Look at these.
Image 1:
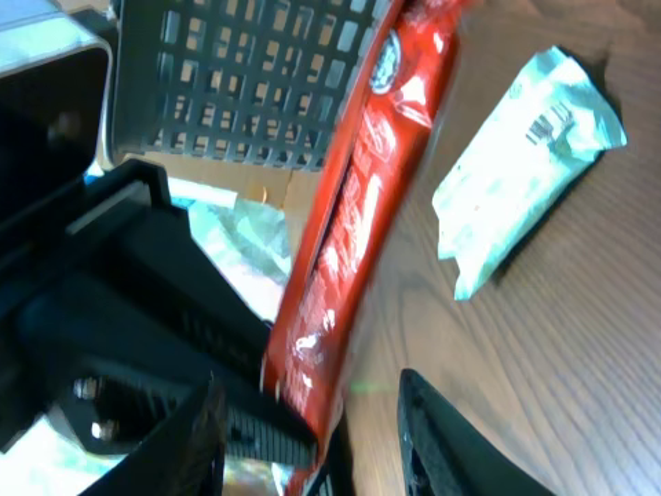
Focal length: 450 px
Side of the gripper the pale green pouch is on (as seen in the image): right
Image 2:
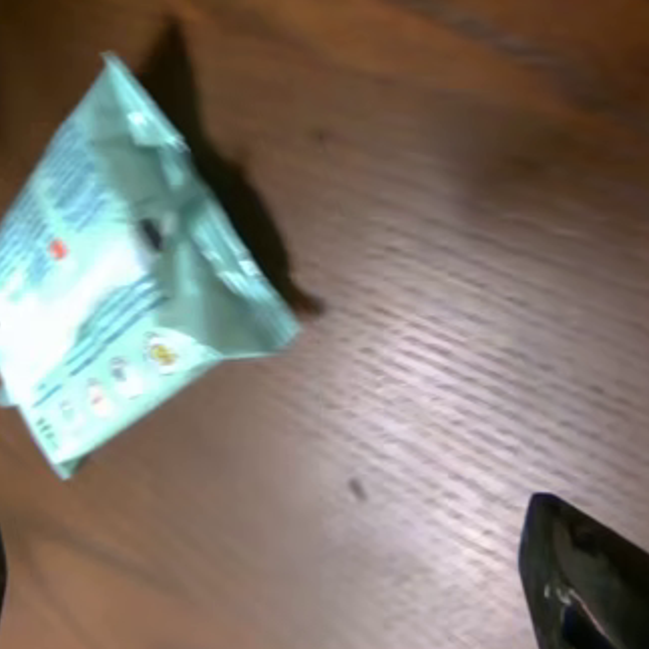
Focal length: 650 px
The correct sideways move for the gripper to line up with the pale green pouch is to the left.
